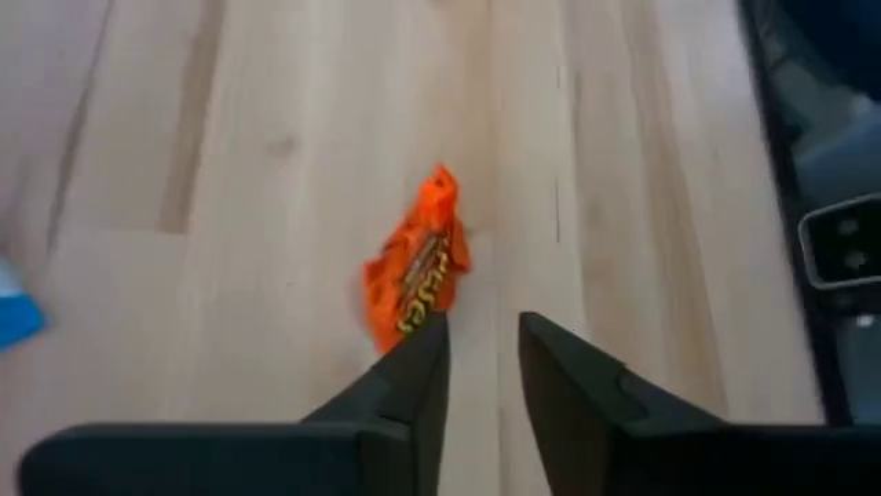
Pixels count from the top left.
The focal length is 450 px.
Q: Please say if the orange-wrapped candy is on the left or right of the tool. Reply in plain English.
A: Left, judging by the image.
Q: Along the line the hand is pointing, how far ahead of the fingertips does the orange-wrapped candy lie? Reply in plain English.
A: Approx. 6.3 cm.
